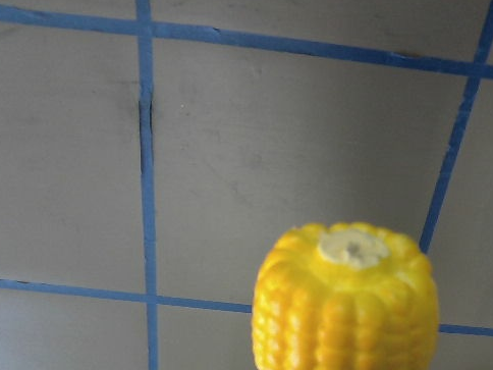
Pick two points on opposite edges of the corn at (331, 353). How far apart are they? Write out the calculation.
Actual span ≈ 4.7 cm
Opposite edges: (254, 353), (432, 353)
Span in pixels = 432 - 254 = 178 px
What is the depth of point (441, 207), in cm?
39.8
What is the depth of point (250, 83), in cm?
34.9
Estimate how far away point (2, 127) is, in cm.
36.6
